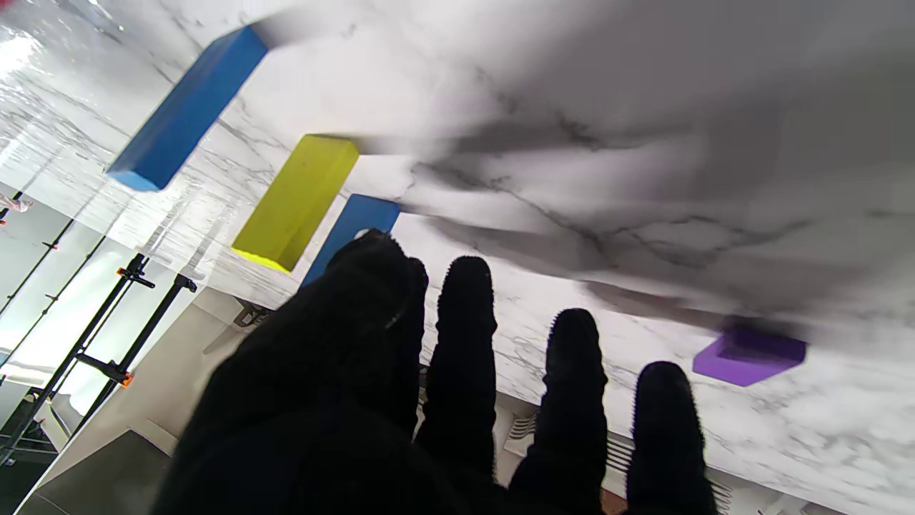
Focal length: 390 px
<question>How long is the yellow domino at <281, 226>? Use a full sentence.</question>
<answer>Along its longest axis, the yellow domino at <281, 226> measures 0.044m.</answer>
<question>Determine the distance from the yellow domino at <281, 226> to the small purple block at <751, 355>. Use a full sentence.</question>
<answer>The vector from the yellow domino at <281, 226> to the small purple block at <751, 355> has a length of 0.154m.</answer>
